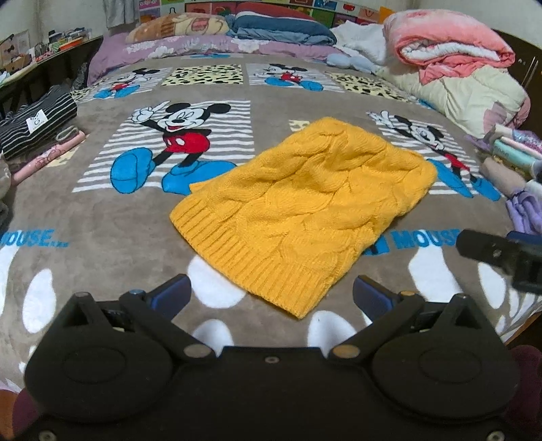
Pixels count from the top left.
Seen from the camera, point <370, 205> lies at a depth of 27.6 centimeters.
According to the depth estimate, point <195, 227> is 26.7 centimeters from the camera.
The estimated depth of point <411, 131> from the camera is 56.5 centimeters.
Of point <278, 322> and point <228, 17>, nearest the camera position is point <278, 322>.
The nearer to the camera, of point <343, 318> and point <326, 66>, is point <343, 318>.
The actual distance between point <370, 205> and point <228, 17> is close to 146.5 centimeters.
